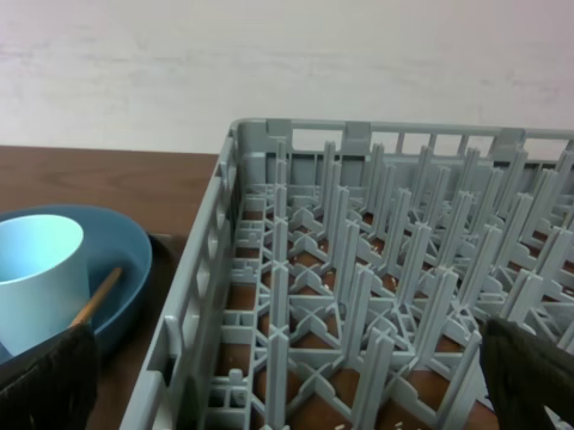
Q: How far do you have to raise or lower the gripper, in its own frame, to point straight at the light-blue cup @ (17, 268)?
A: Down by 8.2 cm.
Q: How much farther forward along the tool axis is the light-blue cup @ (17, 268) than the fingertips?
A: Approximately 16.6 cm.
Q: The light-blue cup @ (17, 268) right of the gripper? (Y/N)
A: N
